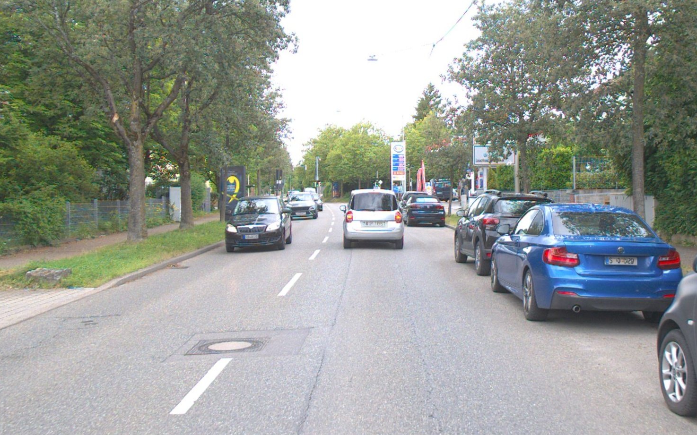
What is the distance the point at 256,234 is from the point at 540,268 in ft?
43.8

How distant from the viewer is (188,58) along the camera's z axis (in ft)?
66.0

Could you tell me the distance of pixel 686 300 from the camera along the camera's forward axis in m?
5.43

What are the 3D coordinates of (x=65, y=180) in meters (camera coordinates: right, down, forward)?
(-9.91, -1.26, 27.35)

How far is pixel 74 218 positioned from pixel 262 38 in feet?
27.0

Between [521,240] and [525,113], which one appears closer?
[521,240]

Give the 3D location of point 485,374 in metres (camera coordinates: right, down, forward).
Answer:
(1.17, 1.27, 6.48)

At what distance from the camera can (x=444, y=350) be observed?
24.2ft

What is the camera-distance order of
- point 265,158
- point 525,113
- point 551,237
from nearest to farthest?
point 551,237
point 525,113
point 265,158

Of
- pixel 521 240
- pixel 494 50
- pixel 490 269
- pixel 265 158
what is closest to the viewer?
pixel 521 240

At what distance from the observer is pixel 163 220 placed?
3598 cm

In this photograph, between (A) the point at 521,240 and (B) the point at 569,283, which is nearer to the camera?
(B) the point at 569,283

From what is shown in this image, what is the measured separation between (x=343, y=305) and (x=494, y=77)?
13.0 metres

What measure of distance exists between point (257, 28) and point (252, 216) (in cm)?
531

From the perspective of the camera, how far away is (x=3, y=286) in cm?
1348

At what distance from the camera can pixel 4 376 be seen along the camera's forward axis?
7196 mm

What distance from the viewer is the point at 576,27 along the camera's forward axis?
1283cm

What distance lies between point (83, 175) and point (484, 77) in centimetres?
1527

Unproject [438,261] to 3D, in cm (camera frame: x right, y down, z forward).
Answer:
(197, 94, 1679)

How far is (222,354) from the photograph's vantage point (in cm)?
774

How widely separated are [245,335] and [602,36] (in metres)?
8.58

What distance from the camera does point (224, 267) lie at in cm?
1707

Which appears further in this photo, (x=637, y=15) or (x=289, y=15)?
(x=289, y=15)
